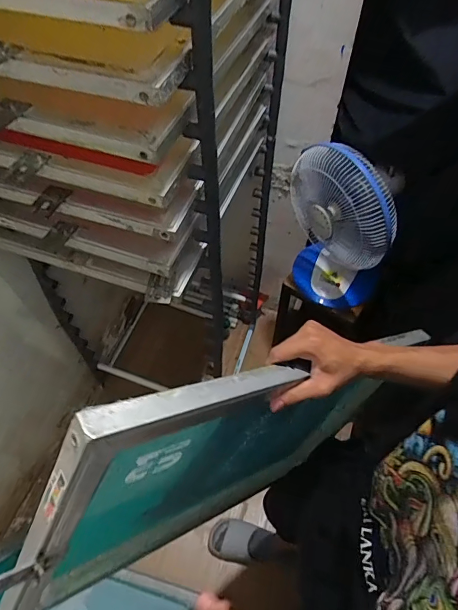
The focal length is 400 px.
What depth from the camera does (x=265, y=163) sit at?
1221 mm

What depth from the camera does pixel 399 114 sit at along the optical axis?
0.95 m

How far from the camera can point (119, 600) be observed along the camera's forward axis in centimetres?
112.8

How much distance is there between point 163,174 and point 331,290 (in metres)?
0.80

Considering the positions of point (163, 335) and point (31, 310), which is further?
point (163, 335)

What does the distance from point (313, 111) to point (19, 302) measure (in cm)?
100.4

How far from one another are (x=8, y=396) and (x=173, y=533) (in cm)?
76.8

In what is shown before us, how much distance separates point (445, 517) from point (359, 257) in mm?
820

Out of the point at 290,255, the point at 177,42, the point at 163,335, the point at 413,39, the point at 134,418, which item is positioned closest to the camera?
the point at 134,418

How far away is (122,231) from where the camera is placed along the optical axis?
0.73 metres

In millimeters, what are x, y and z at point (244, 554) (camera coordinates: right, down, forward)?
(48, 790, 1263)

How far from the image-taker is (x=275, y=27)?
937 millimetres

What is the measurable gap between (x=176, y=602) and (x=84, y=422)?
119.9cm

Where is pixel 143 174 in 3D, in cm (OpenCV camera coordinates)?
(-13.7, -20.9, 63.6)

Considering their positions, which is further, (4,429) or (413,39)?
(4,429)

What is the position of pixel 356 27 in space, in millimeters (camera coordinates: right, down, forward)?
(304, -663, 954)

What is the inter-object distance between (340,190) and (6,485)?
1.33 metres

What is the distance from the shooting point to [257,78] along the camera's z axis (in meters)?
1.01

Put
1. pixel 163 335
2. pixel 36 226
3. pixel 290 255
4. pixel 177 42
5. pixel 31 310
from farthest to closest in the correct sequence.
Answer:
pixel 163 335 > pixel 290 255 > pixel 31 310 > pixel 36 226 > pixel 177 42

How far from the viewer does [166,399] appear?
0.35 m

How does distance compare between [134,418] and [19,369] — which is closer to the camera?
[134,418]

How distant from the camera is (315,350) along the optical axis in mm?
461

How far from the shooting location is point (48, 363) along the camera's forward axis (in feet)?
4.38
